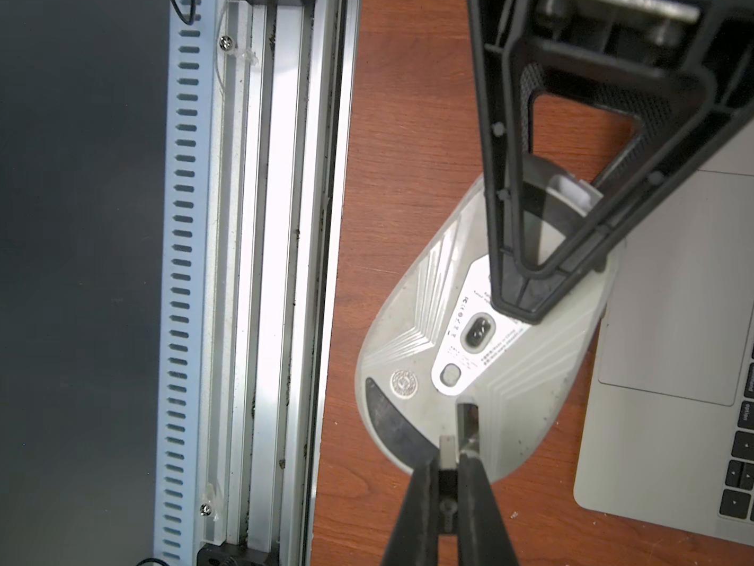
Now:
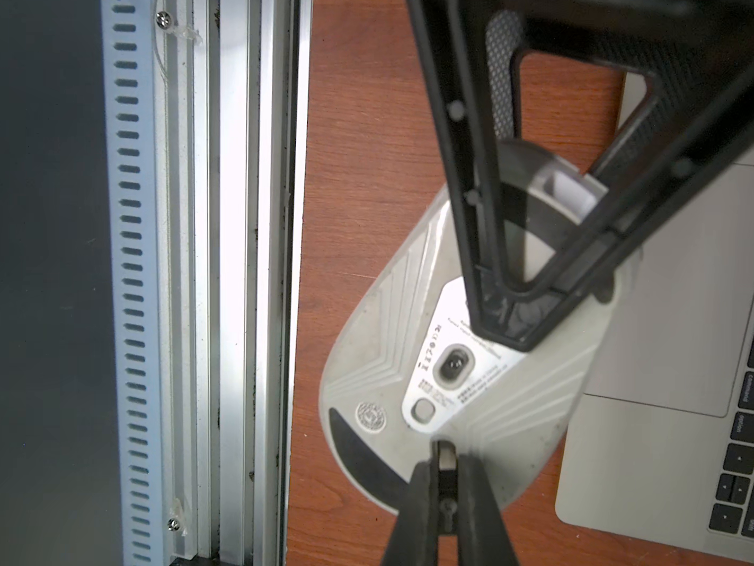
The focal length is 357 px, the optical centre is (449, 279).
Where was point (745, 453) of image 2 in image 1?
[752, 441]
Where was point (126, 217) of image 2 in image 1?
[179, 217]
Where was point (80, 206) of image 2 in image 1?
[136, 207]
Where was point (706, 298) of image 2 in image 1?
[712, 294]
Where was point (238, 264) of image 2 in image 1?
[280, 261]
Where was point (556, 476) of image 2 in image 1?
[574, 463]
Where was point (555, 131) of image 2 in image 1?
[574, 144]
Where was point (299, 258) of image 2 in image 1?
[337, 256]
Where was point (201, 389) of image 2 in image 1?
[239, 379]
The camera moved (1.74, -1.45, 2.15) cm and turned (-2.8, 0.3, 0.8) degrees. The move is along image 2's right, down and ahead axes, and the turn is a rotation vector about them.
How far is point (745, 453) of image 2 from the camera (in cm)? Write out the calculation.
Same point in image 1: (752, 441)
Lens distortion: small, but non-square pixels can throw off triangulation
Estimated depth ~ 21.9 cm
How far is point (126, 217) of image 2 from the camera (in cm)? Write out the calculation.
Same point in image 1: (179, 217)
Lens distortion: small
Without the rotation = (179, 217) rotated by (2.8, -0.3, -0.8) degrees = (172, 202)
Disparity in x = 172 - 126 = 46 px
Pixels from centre = 172 - 449 = -277 px
Depth = (focal length * move right - pixels from centre * move ahead) / disparity = (357 * 1.74 - (-277) * 2.15) / 46 = (621.18 - (-595.55)) / 46 = 1216.73 / 46 = 26.5 cm
